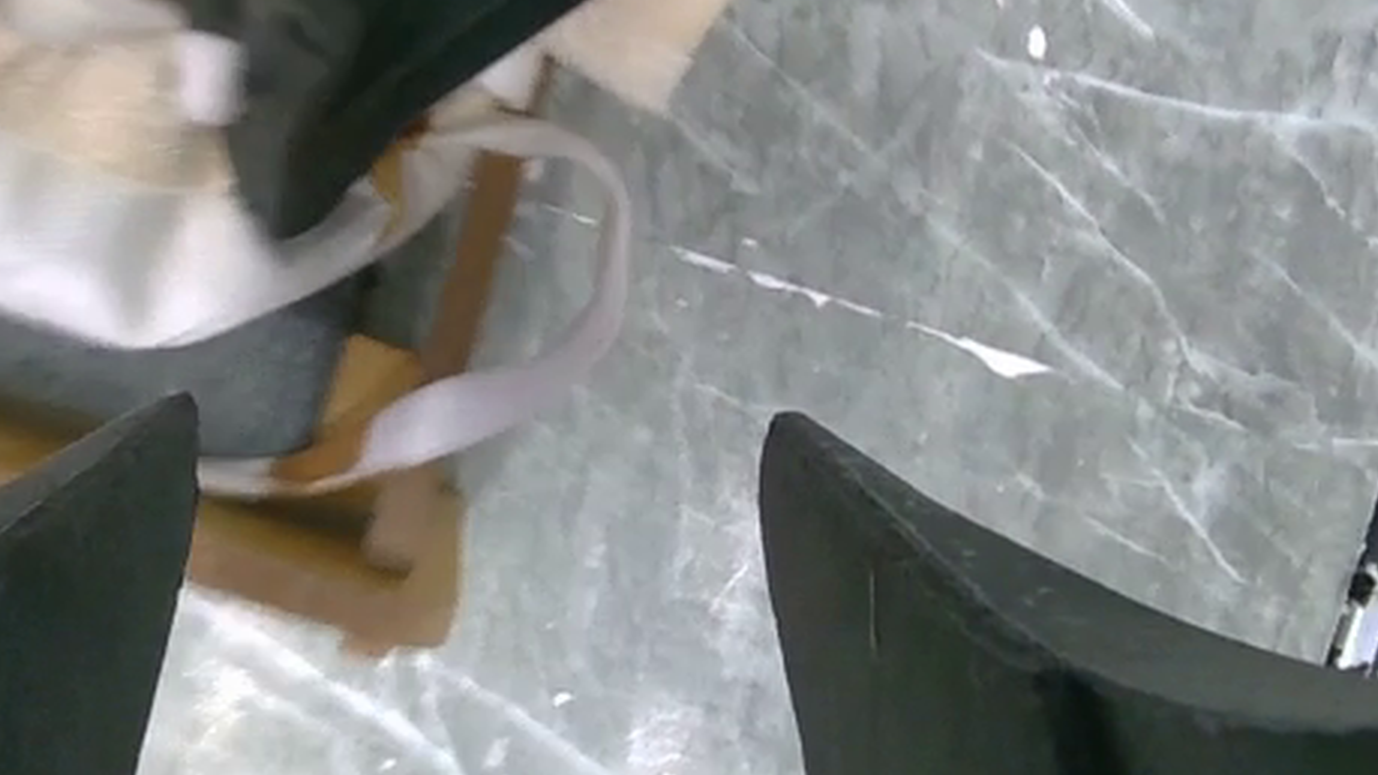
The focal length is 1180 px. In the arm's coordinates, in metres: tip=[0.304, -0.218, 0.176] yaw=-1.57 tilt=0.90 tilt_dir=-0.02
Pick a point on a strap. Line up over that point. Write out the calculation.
Strap: pixel (451, 416)
Where the gripper would land: (483, 402)
Error right in the image: about -0.005 m
Error up in the image: about -0.002 m
Image right, in the arm's axes = (cos(yaw), sin(yaw)) = (cos(-1.57), sin(-1.57)) = (0.001, -1.000)
Image up, in the arm's axes = (-sin(yaw), cos(yaw)) = (1.000, 0.001)
Move = error right * image right + error up * image up = -0.005 * (0.001, -1.000) + (-0.002) * (1.000, 0.001) = (-0.002, 0.005) m
New position = tip + move = (0.304, -0.218) + (-0.002, 0.005) = (0.302, -0.213) m
Length of the move = sqrt((-0.002)^2 + 0.005^2) = 0.005 m
Lined up before the move (within 0.02 m)? 0.005 < 0.02, so yes
